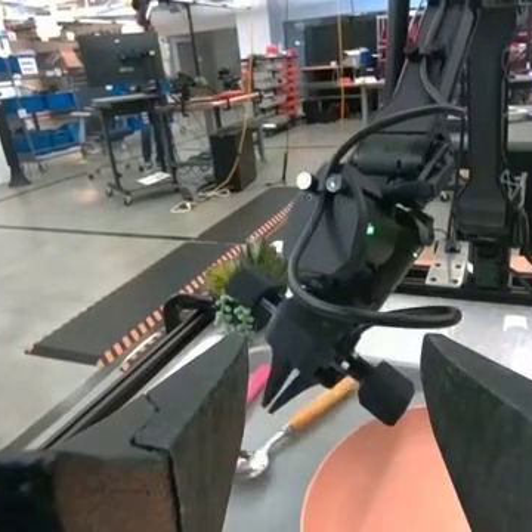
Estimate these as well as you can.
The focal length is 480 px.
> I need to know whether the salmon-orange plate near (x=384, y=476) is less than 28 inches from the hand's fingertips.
Yes
